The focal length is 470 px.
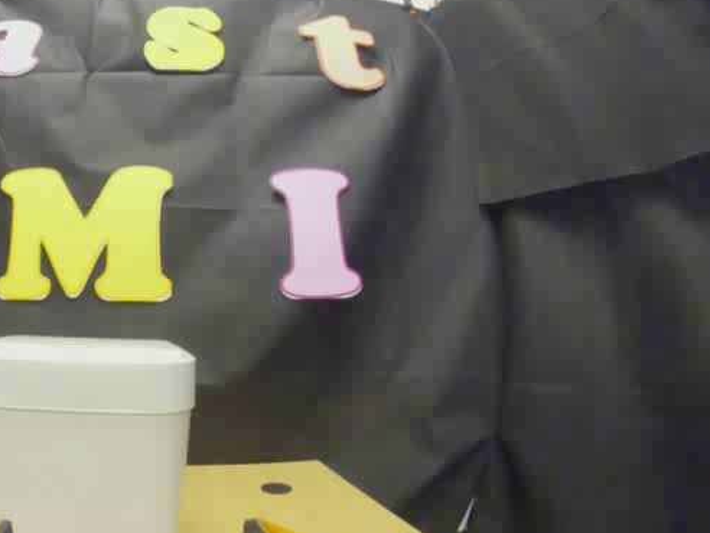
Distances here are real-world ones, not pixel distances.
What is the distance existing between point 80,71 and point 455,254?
960mm

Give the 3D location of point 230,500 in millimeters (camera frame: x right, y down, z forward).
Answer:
(-167, 418, 628)

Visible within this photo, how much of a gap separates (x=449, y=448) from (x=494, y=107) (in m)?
0.862

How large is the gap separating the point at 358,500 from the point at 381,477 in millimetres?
244

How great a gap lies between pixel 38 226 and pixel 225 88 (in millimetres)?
545

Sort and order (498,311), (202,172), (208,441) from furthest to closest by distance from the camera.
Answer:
(498,311) → (202,172) → (208,441)

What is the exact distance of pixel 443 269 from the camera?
40.17 inches

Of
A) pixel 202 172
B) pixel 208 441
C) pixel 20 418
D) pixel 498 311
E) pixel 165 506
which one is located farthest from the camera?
pixel 498 311

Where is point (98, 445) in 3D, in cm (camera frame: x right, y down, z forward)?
(-19.1, 16.0, 29.3)

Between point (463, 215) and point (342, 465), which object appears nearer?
point (342, 465)

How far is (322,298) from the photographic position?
91.0cm

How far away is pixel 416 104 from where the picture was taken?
3.503 feet

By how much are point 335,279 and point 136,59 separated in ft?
2.365

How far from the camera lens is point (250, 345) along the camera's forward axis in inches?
33.31

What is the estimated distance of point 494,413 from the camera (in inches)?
39.40

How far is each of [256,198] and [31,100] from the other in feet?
1.858

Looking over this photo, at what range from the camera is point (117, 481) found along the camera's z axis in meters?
0.298

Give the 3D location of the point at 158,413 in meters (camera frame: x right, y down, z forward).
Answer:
(-0.149, 0.132, 0.319)

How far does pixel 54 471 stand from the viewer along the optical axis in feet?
0.895

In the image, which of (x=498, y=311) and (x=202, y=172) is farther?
(x=498, y=311)

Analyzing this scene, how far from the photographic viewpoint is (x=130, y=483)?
30.4 cm

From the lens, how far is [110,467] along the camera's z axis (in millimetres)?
296
